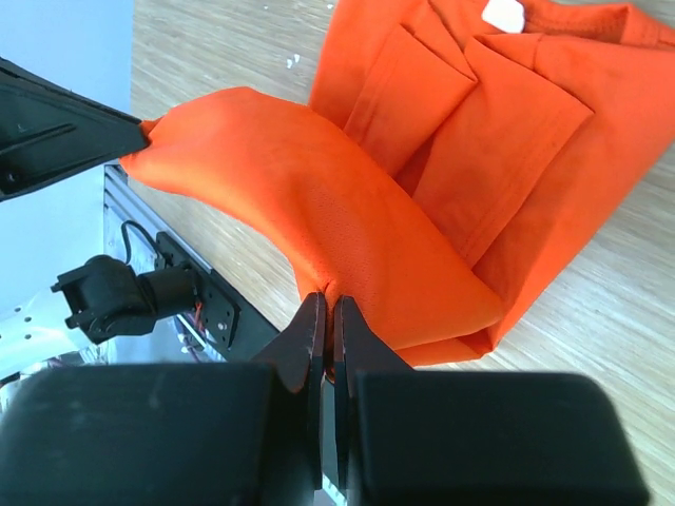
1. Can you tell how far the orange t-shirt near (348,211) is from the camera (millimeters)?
168
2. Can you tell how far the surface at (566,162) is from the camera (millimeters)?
219
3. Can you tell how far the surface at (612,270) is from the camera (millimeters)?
228
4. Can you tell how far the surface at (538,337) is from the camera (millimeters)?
262
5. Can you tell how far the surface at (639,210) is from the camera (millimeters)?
214
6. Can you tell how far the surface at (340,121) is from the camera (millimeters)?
325
